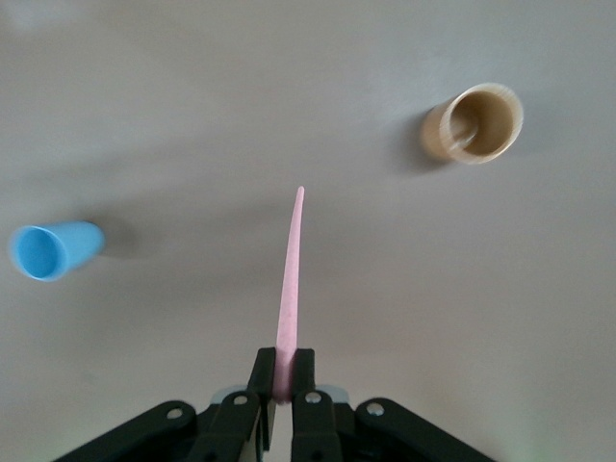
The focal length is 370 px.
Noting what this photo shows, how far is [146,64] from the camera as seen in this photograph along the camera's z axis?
0.55 metres

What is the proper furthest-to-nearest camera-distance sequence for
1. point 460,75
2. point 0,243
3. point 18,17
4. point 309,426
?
point 0,243, point 18,17, point 460,75, point 309,426

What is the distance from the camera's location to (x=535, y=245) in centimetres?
55.6

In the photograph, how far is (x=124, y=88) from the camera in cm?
56.2

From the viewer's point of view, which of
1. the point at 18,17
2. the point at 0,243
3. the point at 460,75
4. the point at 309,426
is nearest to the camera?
the point at 309,426

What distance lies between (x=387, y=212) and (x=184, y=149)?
0.33m

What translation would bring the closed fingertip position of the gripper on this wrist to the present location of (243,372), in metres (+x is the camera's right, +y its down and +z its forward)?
(-0.108, 0.188, 0.492)

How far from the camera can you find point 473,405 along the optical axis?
0.63 m

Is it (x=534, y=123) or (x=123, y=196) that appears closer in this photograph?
(x=534, y=123)

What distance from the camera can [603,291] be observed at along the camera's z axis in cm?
56.1

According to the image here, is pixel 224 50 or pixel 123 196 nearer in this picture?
pixel 224 50

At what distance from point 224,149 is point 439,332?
1.468 feet

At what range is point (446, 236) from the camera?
0.57m

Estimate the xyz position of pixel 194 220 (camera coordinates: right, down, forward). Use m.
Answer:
(-0.186, -0.019, 0.600)

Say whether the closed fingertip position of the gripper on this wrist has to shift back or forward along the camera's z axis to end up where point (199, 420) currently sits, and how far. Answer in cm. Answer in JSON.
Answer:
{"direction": "back", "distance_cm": 5.0}

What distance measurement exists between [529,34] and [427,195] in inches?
9.82

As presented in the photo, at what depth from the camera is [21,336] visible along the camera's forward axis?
683 mm

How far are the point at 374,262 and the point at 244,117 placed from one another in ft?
0.97

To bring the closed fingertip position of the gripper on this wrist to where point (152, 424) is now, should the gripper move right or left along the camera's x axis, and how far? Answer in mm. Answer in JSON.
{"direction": "left", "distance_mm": 33}

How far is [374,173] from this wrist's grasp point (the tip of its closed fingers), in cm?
43.2

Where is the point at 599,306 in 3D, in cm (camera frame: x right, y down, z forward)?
(44.3, 11.4, 56.6)

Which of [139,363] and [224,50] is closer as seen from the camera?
[224,50]

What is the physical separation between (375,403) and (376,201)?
47.3cm

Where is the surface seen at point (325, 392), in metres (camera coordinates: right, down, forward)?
(0.005, 0.052, 0.121)

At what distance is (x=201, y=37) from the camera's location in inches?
21.07

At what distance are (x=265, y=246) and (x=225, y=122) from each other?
0.20 meters

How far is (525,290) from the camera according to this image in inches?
22.54
